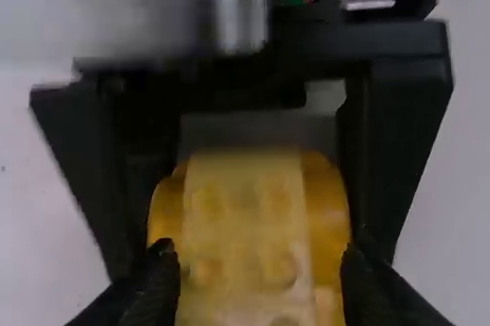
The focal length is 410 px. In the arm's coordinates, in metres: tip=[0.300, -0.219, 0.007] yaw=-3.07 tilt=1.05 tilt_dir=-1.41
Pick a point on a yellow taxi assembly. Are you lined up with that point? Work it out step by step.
Yellow taxi assembly: pixel (246, 224)
Where the gripper would land if lowered vertically: (261, 265)
Offset right in the picture ≈ -0.004 m
Offset up in the picture ≈ 0.010 m
Picture right, in the arm's axes = (cos(yaw), sin(yaw)) = (cos(-3.07), sin(-3.07)) = (-0.997, -0.072)
Picture up, in the arm's axes = (-sin(yaw), cos(yaw)) = (0.072, -0.997)
Move = offset right × picture right + offset up × picture up = -0.004 × (-0.997, -0.072) + 0.010 × (0.072, -0.997) = (0.005, -0.010) m
Goal = tip + move = (0.300, -0.219) + (0.005, -0.010) = (0.305, -0.229) m
Distance to move = √(0.005² + (-0.010)²) = 0.011 m
Lined up (within 0.02 m)? 0.011 < 0.02, so yes
